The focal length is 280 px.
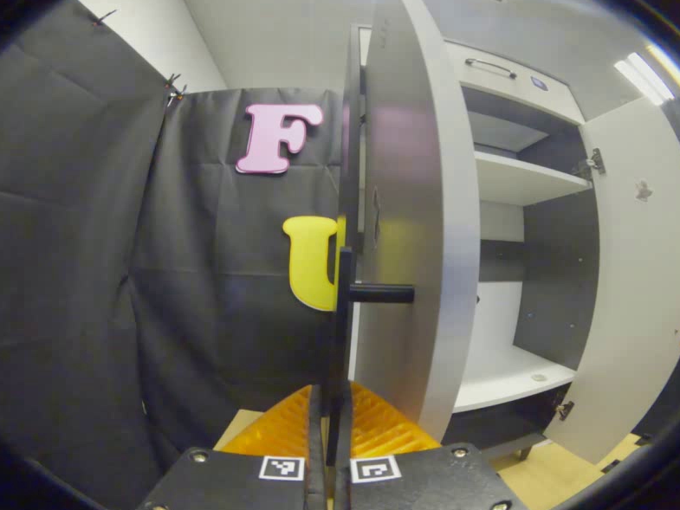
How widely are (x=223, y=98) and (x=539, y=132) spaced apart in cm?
109.5

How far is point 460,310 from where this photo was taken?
104mm

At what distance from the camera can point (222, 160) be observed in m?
0.85

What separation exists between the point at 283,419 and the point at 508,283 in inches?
29.67

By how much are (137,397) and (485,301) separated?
128.4 centimetres

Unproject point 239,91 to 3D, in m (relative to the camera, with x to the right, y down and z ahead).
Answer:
(-0.395, -0.746, 0.878)

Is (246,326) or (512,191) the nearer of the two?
(512,191)

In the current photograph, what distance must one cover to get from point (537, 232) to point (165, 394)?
1.39 m

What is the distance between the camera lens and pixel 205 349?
81.6cm

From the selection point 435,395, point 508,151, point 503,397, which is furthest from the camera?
point 508,151

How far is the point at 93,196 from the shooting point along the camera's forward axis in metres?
0.63

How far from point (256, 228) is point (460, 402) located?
0.77m

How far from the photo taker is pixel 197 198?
0.84m

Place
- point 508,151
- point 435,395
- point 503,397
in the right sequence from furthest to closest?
point 508,151 → point 503,397 → point 435,395

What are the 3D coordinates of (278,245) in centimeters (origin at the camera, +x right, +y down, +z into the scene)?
(-19.2, -3.4, 85.2)

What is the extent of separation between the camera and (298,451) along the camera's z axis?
0.08m

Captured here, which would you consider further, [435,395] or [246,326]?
[246,326]

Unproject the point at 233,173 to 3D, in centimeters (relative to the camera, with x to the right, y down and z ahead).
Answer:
(-35.8, -31.2, 85.0)

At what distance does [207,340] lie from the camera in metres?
0.82

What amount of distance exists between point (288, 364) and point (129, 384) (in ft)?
2.16

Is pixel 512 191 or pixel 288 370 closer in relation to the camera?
pixel 512 191

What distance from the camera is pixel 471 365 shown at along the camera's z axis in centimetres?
57.6

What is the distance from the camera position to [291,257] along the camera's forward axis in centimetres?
84.0
